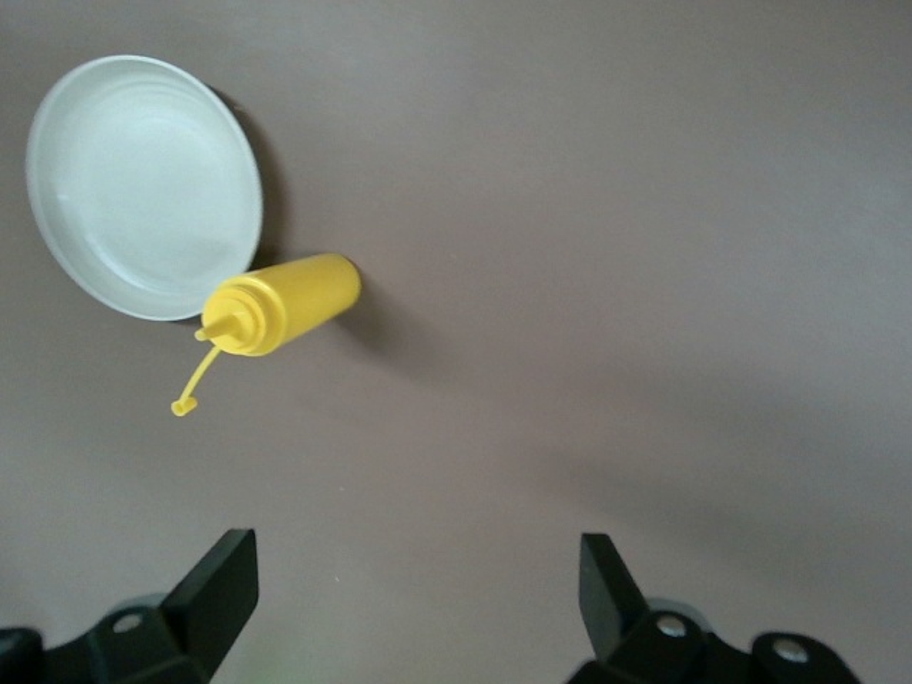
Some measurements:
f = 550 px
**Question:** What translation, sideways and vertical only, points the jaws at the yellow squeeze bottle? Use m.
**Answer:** Left 0.094m; up 0.064m

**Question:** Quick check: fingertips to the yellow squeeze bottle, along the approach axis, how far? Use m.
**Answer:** 0.146m

